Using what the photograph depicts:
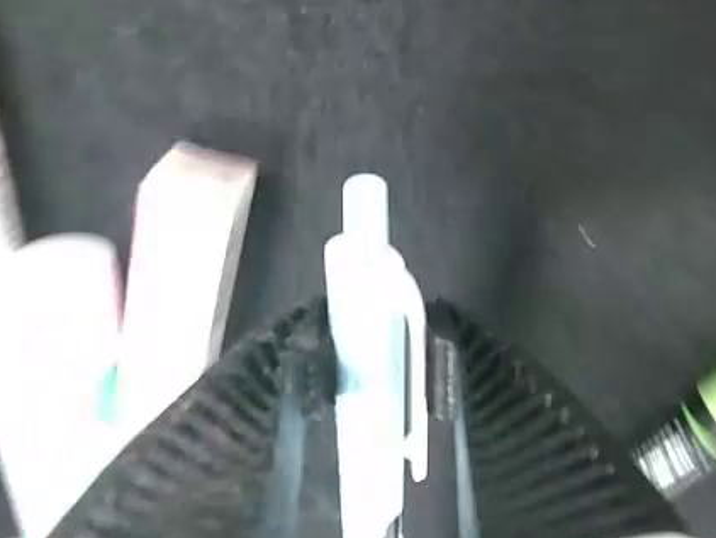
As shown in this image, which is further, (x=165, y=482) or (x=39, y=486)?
(x=39, y=486)

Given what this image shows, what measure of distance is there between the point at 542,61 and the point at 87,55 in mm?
78

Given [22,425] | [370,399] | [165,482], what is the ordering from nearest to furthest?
[165,482], [370,399], [22,425]

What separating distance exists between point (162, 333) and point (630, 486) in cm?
9.1

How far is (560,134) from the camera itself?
0.426 ft

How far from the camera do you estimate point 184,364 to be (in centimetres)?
15.2

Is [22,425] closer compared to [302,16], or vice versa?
[302,16]

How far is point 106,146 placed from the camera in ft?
0.475

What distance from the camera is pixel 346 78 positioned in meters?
0.130

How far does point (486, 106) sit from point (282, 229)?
0.152 feet

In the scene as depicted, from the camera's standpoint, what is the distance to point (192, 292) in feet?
0.466

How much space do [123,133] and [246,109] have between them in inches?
0.95

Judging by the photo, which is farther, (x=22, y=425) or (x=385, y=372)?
(x=22, y=425)

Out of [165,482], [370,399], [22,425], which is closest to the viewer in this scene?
[165,482]

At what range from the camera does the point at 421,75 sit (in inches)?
5.03

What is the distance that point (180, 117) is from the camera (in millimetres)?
139

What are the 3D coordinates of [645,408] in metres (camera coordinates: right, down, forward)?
(0.061, 0.029, 0.161)

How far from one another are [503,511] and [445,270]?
0.216 feet

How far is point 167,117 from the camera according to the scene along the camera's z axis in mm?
140

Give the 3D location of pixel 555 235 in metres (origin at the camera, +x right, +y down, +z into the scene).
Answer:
(0.037, -0.006, 0.141)

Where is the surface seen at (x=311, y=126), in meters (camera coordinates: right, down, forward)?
(-0.008, -0.025, 0.136)

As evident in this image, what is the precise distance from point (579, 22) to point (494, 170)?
3.0 cm

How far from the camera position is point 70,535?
0.286 feet
